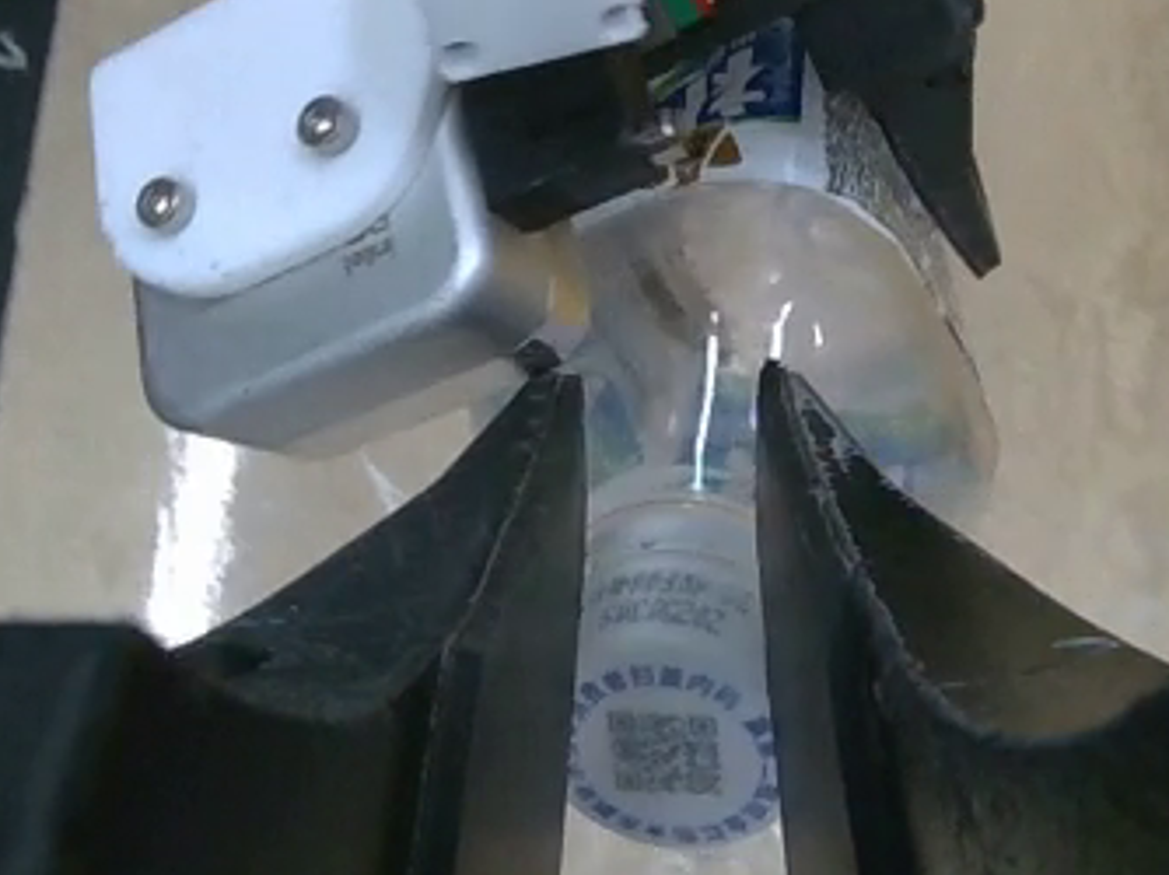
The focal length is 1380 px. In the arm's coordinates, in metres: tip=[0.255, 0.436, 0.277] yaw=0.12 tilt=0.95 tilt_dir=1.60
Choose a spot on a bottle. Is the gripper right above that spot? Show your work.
Bottle: at (782, 246)
Spot straight below the gripper: (571, 356)
Gap right in the image ≈ 0.014 m
Gap up in the image ≈ 0.017 m
Image right, in the arm's axes = (cos(yaw), sin(yaw)) = (cos(0.12), sin(0.12)) = (0.993, 0.120)
Image up, in the arm's axes = (-sin(yaw), cos(yaw)) = (-0.120, 0.993)
Move = gap right × image right + gap up × image up = 0.014 × (0.993, 0.120) + 0.017 × (-0.120, 0.993) = (0.012, 0.019) m
Goal = tip + move = (0.255, 0.436) + (0.012, 0.019) = (0.267, 0.455) m
Length of the move = √(0.012² + 0.019²) = 0.022 m
Lined up (within 0.02 m)? 0.022 ≥ 0.02, so no
